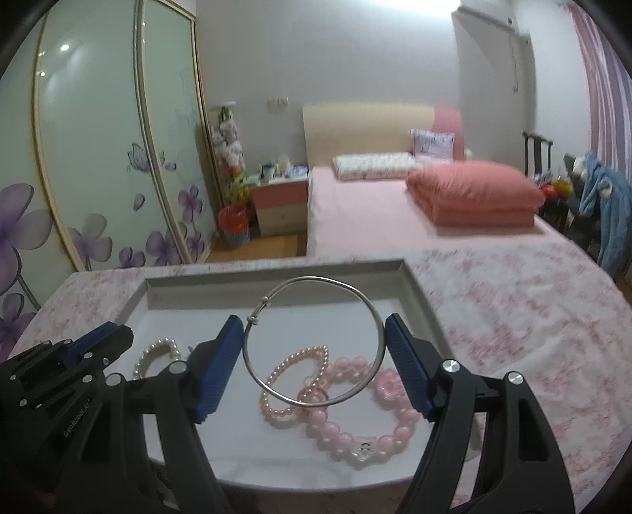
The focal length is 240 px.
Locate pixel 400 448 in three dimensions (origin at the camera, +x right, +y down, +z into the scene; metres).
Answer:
(0.056, 0.124, 0.115)

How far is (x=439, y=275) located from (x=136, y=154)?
1511 mm

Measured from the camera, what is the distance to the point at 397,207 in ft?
3.940

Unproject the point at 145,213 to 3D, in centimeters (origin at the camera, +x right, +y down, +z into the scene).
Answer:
(-97.7, -25.8, 113.4)

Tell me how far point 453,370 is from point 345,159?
1.907 m

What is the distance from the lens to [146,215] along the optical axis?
1.149m

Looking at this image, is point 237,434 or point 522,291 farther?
point 522,291

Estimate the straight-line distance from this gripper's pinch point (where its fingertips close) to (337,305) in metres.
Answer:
0.119

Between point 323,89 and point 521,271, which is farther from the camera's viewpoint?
point 323,89

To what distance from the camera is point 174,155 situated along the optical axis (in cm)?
137.9

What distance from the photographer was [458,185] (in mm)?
906

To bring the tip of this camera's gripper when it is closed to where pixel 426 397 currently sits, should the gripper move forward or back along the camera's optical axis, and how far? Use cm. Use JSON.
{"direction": "back", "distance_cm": 6.5}

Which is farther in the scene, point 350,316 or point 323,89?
point 323,89

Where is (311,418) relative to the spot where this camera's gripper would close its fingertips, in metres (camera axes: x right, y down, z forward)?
(-0.004, 0.074, 0.012)

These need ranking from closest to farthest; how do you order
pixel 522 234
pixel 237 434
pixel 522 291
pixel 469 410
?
pixel 469 410 < pixel 237 434 < pixel 522 291 < pixel 522 234

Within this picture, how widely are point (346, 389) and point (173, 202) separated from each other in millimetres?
1636

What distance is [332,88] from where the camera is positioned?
65.86 inches

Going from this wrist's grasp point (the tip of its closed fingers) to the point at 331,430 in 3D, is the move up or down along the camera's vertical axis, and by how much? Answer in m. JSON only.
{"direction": "down", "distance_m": 0.077}

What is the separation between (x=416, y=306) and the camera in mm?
210

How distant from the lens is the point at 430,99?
1656 millimetres

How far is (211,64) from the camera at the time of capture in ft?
4.890

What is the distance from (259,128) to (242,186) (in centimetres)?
54.0

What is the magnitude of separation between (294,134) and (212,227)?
1.084m

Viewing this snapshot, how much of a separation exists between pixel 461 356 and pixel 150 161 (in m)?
1.633

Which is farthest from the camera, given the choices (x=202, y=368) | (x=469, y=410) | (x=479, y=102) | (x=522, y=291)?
(x=479, y=102)

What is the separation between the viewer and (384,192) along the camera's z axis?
1401 mm

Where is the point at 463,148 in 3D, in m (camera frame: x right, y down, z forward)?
(1.377, -1.017, 1.781)
